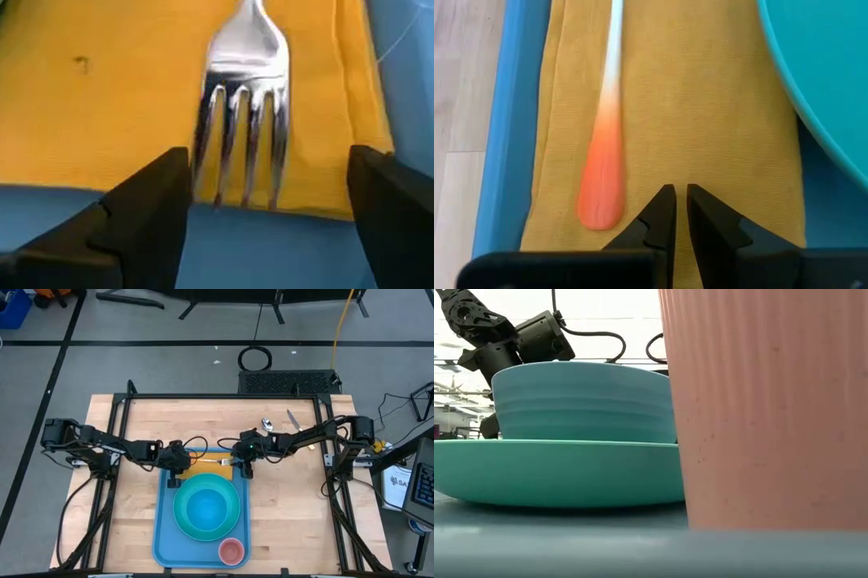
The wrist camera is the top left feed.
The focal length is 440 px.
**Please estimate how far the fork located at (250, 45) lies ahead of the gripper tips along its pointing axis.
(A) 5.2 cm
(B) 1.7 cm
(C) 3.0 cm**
(C)

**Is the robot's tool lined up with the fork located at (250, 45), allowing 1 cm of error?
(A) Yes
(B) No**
(B)

